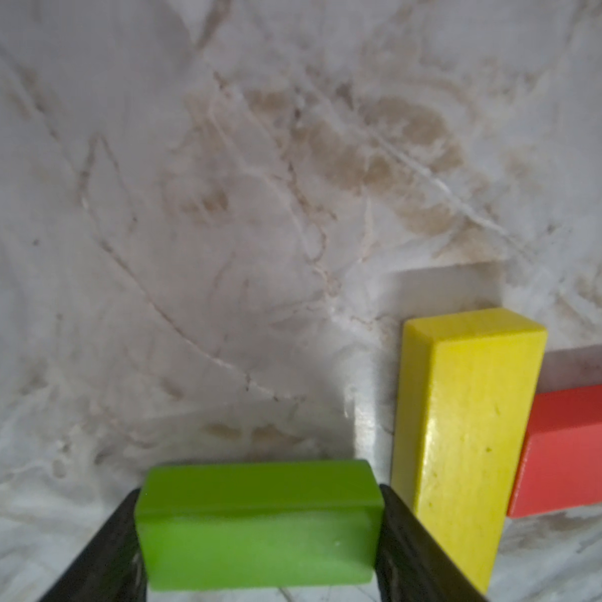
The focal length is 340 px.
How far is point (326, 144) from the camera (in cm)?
7.2
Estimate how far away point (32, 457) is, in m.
0.088
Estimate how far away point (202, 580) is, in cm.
8.7
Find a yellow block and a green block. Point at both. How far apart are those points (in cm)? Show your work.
Yellow block: pixel (473, 354), depth ~ 7.7 cm
Green block: pixel (236, 525), depth ~ 8.0 cm
Offset in the image plane ~ 6.7 cm
Depth offset = 8.0 - 7.7 = 0.3 cm
Total distance = sqrt(offset in the image plane**2 + depth offset**2) = sqrt(6.7**2 + 0.3**2) = 6.7 cm
